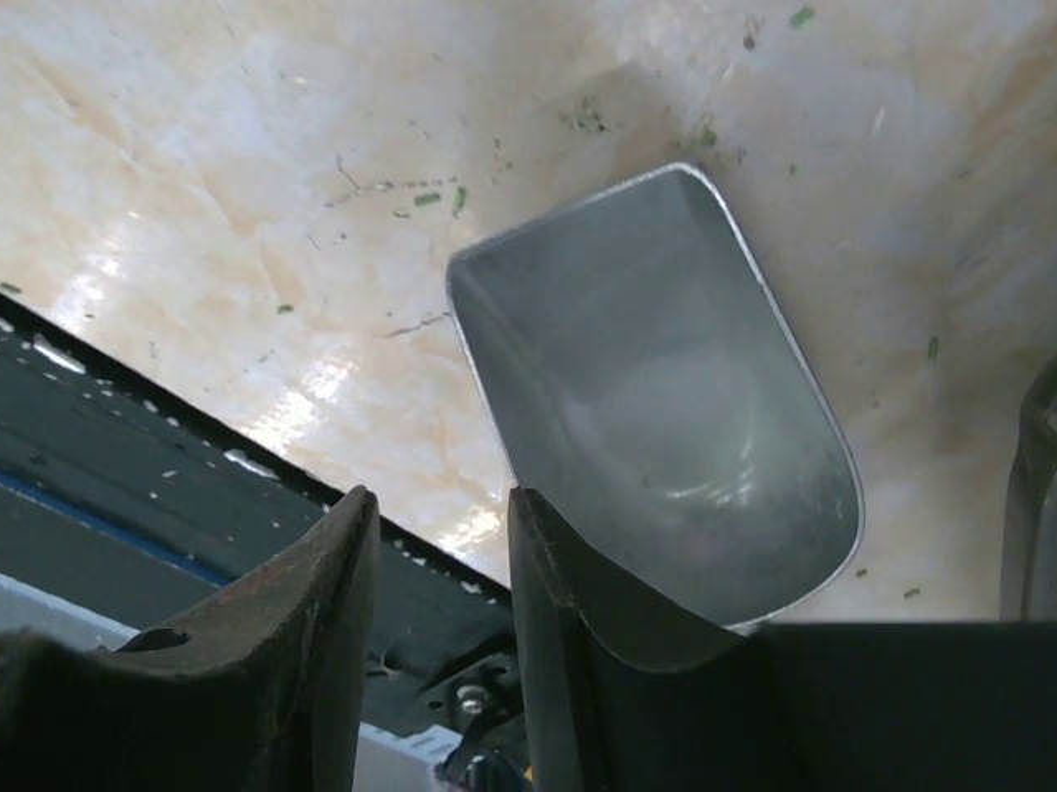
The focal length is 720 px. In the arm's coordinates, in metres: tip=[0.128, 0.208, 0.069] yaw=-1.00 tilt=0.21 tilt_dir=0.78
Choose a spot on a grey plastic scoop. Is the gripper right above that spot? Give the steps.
Grey plastic scoop: at (664, 438)
Where the gripper would land: (460, 342)
Offset right in the image ~ 0.061 m
Offset up in the image ~ -0.031 m
Image right, in the arm's axes = (cos(yaw), sin(yaw)) = (cos(-1.00), sin(-1.00)) = (0.540, -0.841)
Image up, in the arm's axes = (-sin(yaw), cos(yaw)) = (0.841, 0.540)
Move = offset right * image right + offset up * image up = 0.061 * (0.540, -0.841) + (-0.031) * (0.841, 0.540) = (0.007, -0.068) m
Goal = tip + move = (0.128, 0.208) + (0.007, -0.068) = (0.135, 0.140) m
Length of the move = sqrt(0.007**2 + (-0.068)**2) = 0.068 m
Lined up (within 0.02 m)? 0.068 >= 0.02, so no
